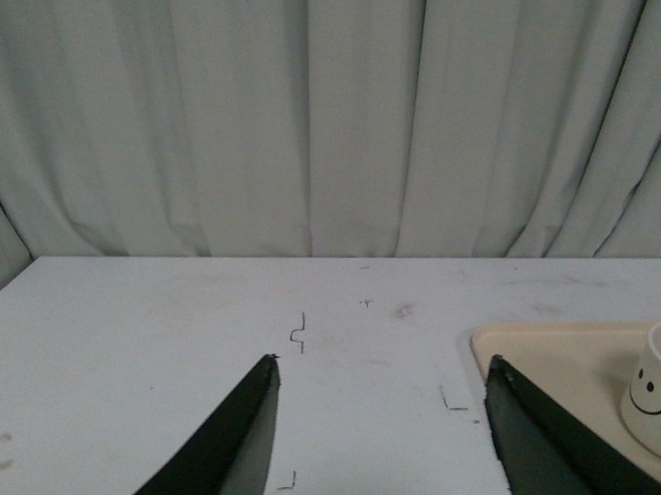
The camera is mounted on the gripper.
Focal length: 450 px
In the comparison between the surface at (594,149) and the surface at (63,367), the closer to the camera is the surface at (63,367).
Between the surface at (263,436) and the surface at (487,8), the greater distance from the camera belongs to the surface at (487,8).
Comparing the surface at (67,176) and the surface at (512,36), the smaller distance from the camera belongs to the surface at (512,36).
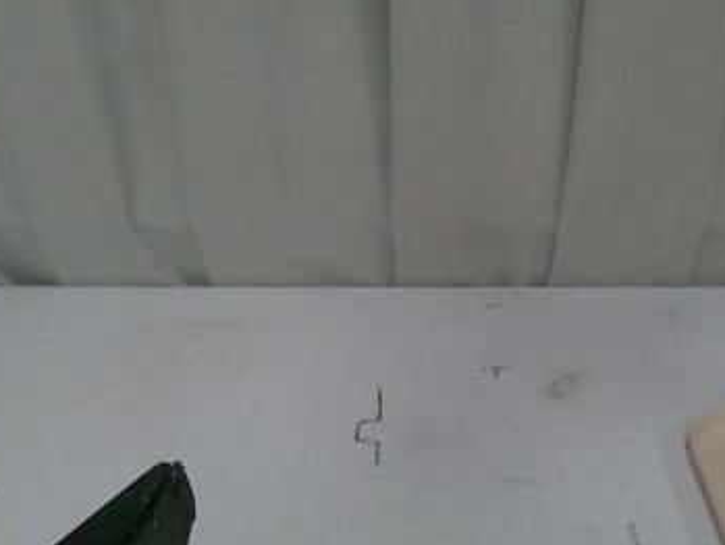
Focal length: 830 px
Comparing the surface at (439,244) and the surface at (622,7), the smaller distance from the camera belongs to the surface at (622,7).
